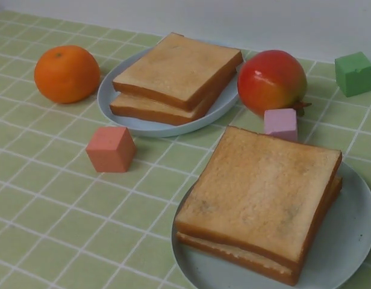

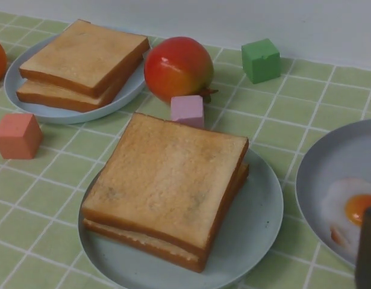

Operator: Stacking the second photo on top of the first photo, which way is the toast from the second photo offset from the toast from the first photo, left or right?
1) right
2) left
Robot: 2)
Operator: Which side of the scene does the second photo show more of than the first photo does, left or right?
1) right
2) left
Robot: 1)
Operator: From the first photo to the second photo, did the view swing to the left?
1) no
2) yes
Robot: 1)
